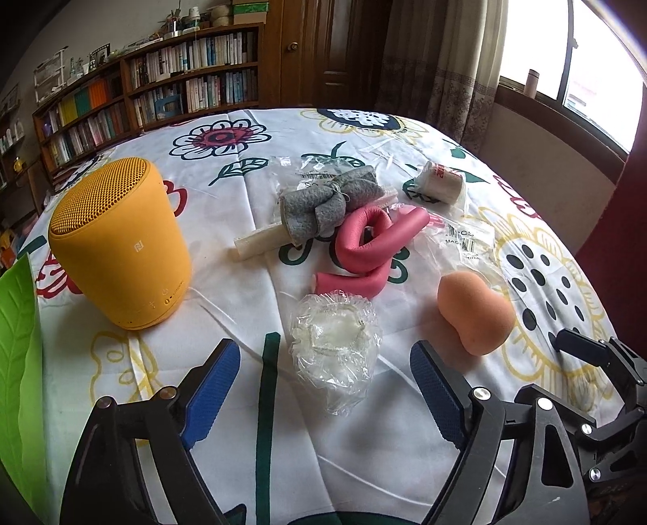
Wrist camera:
### Okay, pixel (x=368, y=477) versus pixel (x=522, y=345): which one's closer to the camera?
A. pixel (x=368, y=477) B. pixel (x=522, y=345)
A.

### What's the depth of pixel (x=394, y=355) in this frame?
A. 32.0 cm B. 50.5 cm C. 12.8 cm D. 20.2 cm
C.

### Between pixel (x=386, y=209) and pixel (x=248, y=68), which is nearer the lens?
A. pixel (x=248, y=68) B. pixel (x=386, y=209)
B.

### Not the pixel distance, the real one: how far is pixel (x=368, y=477) from pixel (x=394, y=355)?
A. 23.3 cm B. 12.6 cm C. 3.7 cm D. 6.8 cm
D.

### Camera distance of pixel (x=343, y=273)?
A. 31.8 cm B. 16.1 cm C. 8.1 cm D. 62.9 cm
B.

### What is the distance between the camera and pixel (x=519, y=381)?
A. 7.3 cm B. 11.7 cm
B.

